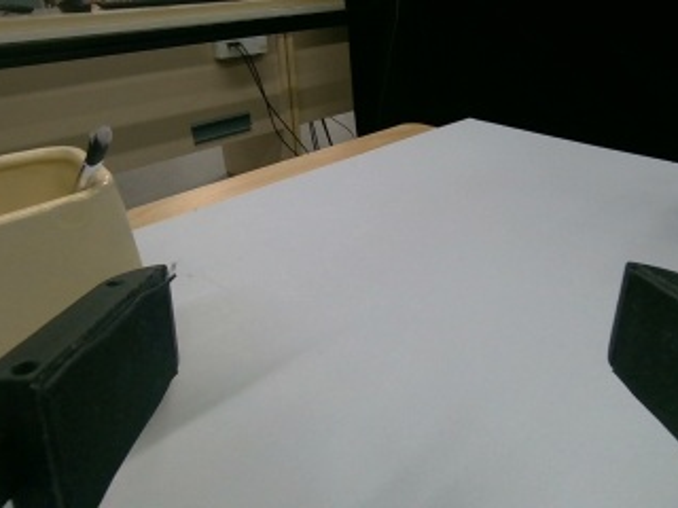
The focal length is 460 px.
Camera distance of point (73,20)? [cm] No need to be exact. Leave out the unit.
114

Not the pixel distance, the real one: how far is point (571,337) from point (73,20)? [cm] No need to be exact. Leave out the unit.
135

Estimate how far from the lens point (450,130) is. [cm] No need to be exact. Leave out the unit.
58

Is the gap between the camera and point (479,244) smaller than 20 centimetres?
no

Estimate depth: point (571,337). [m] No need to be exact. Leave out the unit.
0.25

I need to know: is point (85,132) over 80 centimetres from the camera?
yes

